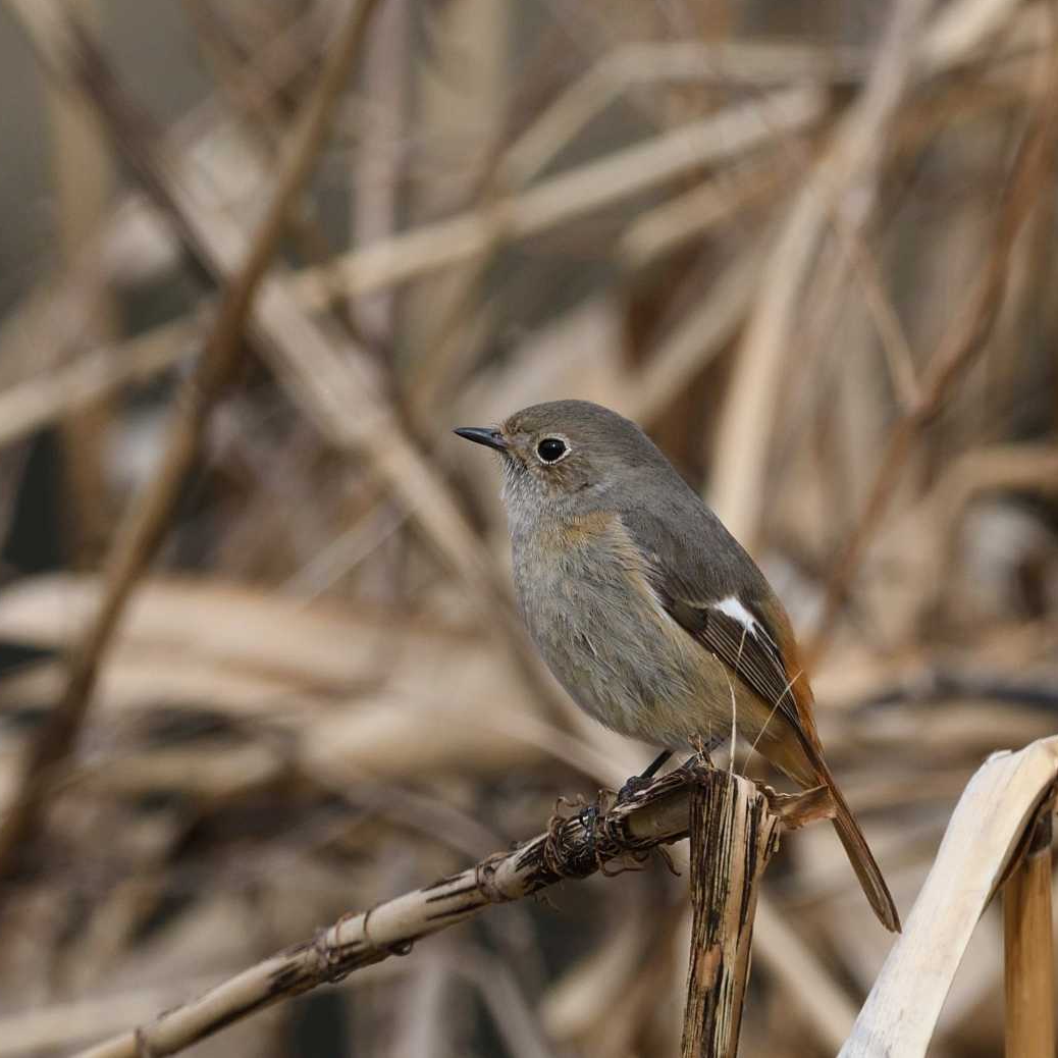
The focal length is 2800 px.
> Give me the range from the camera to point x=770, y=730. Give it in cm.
Around 60.3 cm.
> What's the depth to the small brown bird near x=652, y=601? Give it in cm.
Around 60.6 cm.
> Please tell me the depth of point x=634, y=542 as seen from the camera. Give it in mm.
Around 613 mm.
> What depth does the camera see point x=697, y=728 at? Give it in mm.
Around 605 mm.
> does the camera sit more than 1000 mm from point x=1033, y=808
No.
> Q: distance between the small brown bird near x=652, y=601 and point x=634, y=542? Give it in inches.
Around 0.6 in.
